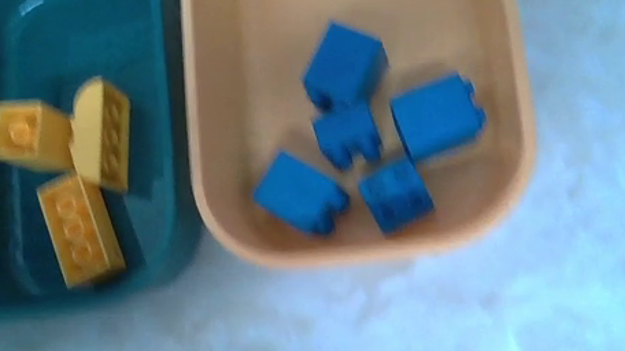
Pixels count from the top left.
If someone pokes the right side of the blue brick at <296, 194> from the camera's perspective, does it slide closer or farther with respect to the blue lego at <436, 115>?
(1) farther (2) closer
=> (1)
To widen the gap between the blue brick at <296, 194> and the blue lego at <436, 115> by moving only the blue brick at <296, 194>, should it be shoved left or right in the image?
(1) right (2) left
=> (2)
